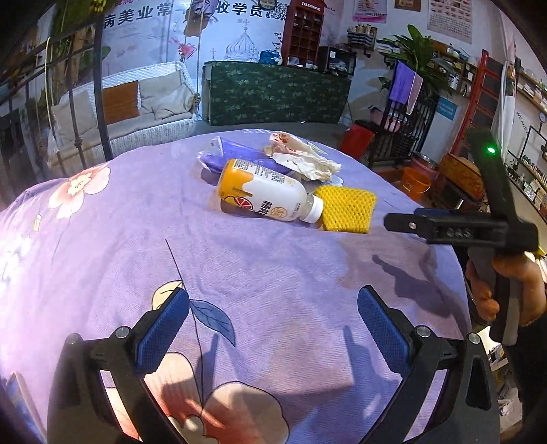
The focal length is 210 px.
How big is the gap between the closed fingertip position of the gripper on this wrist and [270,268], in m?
0.088

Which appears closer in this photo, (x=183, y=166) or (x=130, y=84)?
(x=183, y=166)

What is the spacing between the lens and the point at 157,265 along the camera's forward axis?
0.201 metres

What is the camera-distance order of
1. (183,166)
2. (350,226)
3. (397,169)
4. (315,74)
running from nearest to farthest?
1. (350,226)
2. (183,166)
3. (397,169)
4. (315,74)

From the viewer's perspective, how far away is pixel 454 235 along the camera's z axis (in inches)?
4.91

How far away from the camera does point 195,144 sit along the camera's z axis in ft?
1.257

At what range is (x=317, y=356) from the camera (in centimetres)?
14.8

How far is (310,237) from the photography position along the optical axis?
26.1 centimetres

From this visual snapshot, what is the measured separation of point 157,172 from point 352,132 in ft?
5.835

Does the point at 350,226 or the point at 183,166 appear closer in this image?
the point at 350,226

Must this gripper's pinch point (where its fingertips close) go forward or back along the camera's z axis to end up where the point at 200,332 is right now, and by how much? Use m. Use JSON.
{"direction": "forward", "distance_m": 0.026}

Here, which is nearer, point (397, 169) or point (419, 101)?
point (419, 101)

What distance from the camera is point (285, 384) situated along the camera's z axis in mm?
129

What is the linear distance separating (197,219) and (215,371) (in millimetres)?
188

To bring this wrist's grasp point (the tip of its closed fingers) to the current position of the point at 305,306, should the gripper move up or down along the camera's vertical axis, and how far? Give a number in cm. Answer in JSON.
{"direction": "down", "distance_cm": 3.7}

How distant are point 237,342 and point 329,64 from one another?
3.103m

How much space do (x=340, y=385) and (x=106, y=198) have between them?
0.388m

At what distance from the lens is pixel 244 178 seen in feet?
0.809

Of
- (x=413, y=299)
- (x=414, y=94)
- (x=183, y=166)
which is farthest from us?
(x=414, y=94)

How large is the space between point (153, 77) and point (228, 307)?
71.67 inches

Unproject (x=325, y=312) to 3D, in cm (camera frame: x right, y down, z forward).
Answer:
(4.7, 7.7, 18.1)

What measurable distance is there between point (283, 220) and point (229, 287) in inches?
4.79

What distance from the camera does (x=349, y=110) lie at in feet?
8.339

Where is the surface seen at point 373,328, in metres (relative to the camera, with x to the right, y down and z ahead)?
(0.048, 0.048, 0.087)

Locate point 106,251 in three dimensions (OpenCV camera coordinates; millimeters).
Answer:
(-207, 27, 195)

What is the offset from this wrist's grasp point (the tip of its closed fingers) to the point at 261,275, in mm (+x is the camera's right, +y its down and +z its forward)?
(-14, 12, 81)

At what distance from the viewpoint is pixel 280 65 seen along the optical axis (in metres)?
2.026
